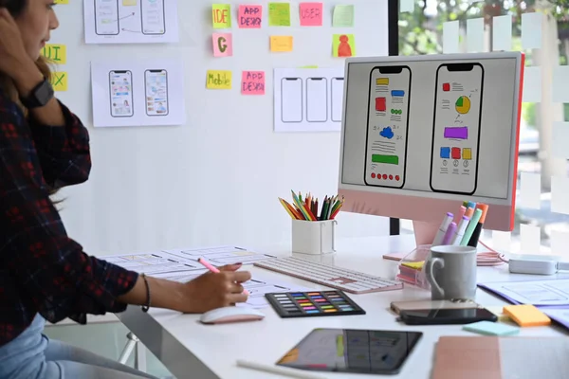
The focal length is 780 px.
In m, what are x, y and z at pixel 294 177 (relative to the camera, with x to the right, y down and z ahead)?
(0.04, -0.05, 2.99)

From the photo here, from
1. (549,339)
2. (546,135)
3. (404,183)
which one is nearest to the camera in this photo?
(549,339)

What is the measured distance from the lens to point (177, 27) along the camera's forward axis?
282 centimetres

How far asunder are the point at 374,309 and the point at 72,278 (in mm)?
490

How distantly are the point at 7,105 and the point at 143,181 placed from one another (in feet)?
5.72

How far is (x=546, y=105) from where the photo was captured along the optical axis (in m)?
2.35

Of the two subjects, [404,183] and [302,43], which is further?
[302,43]

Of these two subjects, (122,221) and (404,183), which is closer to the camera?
(404,183)

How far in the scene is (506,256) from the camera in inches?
69.1

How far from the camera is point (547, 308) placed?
1.26 meters

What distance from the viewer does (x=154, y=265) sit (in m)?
1.70

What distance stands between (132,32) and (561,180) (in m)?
1.54

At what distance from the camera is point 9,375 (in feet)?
3.88

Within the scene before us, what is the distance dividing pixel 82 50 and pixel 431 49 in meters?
2.18

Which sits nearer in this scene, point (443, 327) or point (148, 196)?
point (443, 327)

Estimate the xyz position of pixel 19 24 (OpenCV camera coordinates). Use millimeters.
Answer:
(-415, -259, 1222)

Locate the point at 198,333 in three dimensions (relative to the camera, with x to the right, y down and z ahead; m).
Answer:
(-0.13, 0.22, 1.18)

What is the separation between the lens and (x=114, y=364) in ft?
4.70

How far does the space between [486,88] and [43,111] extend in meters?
0.87

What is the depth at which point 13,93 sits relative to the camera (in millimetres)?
1224

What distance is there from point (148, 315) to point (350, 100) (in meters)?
0.79

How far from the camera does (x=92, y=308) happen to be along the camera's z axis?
3.85ft

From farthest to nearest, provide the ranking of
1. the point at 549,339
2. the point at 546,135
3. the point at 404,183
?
the point at 546,135, the point at 404,183, the point at 549,339
